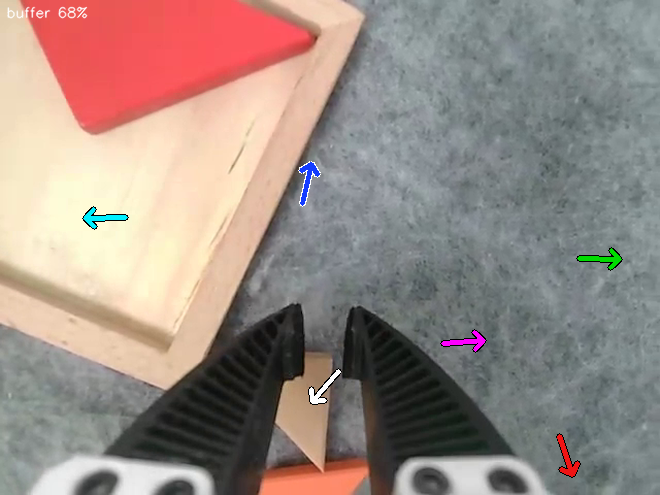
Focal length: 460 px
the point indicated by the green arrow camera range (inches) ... 6
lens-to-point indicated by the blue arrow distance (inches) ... 6
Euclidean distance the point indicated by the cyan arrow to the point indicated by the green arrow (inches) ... 7
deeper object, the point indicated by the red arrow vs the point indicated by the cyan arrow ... point indicated by the red arrow
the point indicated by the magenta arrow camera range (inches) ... 6
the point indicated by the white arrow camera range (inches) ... 6
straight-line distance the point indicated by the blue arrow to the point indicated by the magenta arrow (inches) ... 3
